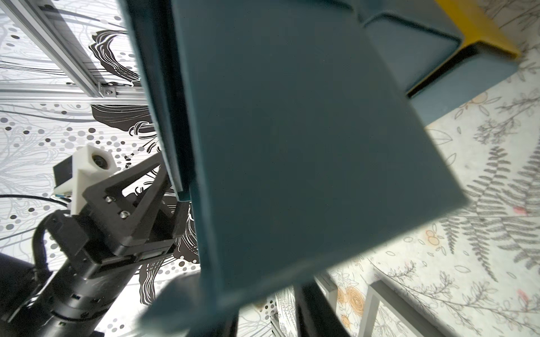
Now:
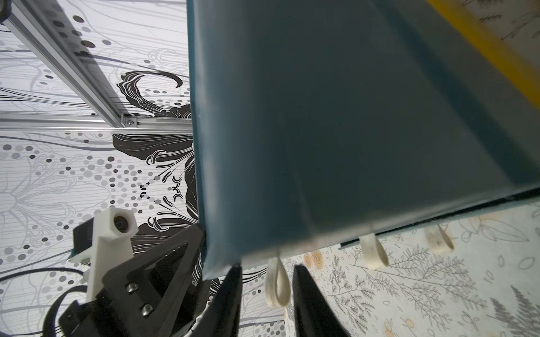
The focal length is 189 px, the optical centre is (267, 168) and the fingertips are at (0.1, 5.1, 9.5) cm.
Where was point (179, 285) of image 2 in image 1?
[154, 195]
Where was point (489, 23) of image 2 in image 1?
out of view
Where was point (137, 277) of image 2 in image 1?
[116, 193]
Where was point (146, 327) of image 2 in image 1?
[124, 225]
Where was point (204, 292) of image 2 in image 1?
[182, 216]
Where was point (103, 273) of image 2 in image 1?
[83, 189]
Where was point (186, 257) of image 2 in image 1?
[159, 176]
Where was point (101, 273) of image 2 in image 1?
[81, 191]
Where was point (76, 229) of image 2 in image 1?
[56, 166]
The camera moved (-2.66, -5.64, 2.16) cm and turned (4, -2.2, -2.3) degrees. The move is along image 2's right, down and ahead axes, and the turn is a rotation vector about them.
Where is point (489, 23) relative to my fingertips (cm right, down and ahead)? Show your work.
In image 1: out of view, so can't triangulate
Estimated depth ≈ 12.6 cm
Right of the camera ≈ 14.9 cm
Down from the camera ≈ -9.1 cm
From the fingertips = (right, down, depth) − fingertips = (14.9, -9.1, 12.6) − (0.1, 5.1, 9.5) = (14.8, -14.2, 3.1) cm
Between the fingers? no
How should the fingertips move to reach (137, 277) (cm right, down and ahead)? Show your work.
In image 1: (116, 193)
Lens distortion: small
With the camera's turn undone = (116, 193) rotated by (-4, 2.2, 2.3) degrees = (125, 200)
Parallax in y = 200 − 277 = -77 px
Pixels from centre = 200 − 168 = 32 px
Depth = (focal length × move down − pixels from centre × move ahead) ÷ parallax = (189 × (-5.64) − 32 × 2.16) ÷ (-77) = (-1065.96 − 69.12) ÷ (-77) = -1135.08 ÷ (-77) = 14.7 cm
Right of the camera ≈ -10.0 cm
Down from the camera ≈ 7.9 cm
From the fingertips = (right, down, depth) − fingertips = (-10.0, 7.9, 14.7) − (0.1, 5.1, 9.5) = (-10.1, 2.8, 5.2) cm
Between the fingers? no
